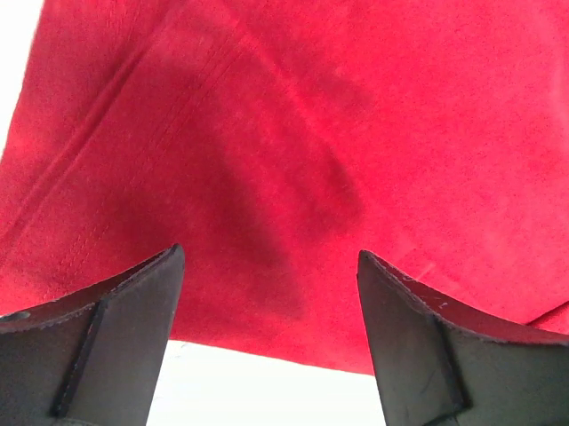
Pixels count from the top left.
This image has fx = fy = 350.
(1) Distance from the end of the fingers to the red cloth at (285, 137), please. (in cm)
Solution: 5.4 centimetres
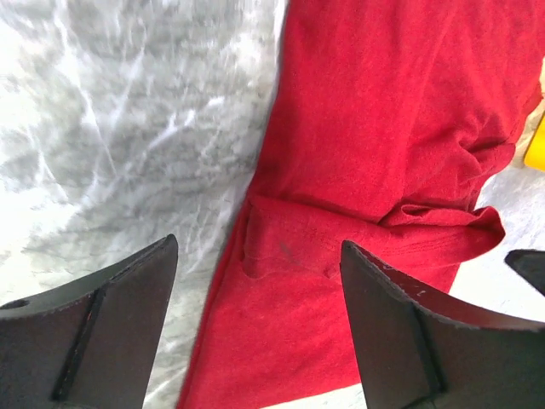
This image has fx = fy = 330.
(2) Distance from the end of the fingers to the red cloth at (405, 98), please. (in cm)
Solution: 13.3 centimetres
